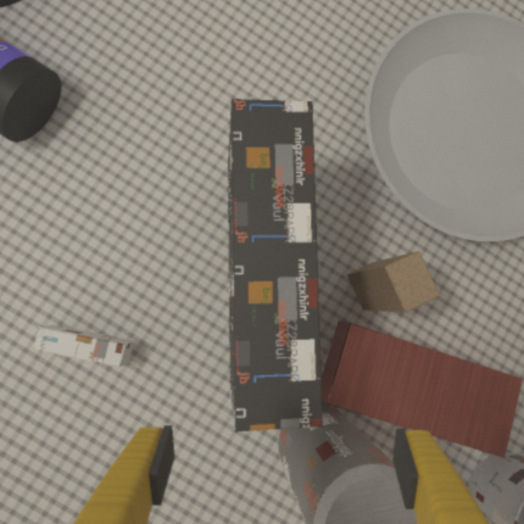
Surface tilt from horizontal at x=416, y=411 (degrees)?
0
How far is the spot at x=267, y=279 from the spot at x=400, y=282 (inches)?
3.4
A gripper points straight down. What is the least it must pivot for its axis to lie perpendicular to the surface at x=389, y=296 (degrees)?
90
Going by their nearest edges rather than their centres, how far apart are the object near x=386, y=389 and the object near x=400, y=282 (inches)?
0.5
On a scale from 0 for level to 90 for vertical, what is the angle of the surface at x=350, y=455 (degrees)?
90
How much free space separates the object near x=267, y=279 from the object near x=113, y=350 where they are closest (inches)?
2.5
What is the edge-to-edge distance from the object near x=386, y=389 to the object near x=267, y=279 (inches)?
0.9
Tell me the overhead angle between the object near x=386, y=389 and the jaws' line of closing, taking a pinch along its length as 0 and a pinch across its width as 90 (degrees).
17
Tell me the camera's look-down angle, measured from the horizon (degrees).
83
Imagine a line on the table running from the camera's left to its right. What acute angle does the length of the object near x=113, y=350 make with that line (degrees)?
13
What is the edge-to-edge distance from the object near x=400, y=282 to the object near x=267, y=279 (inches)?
1.8
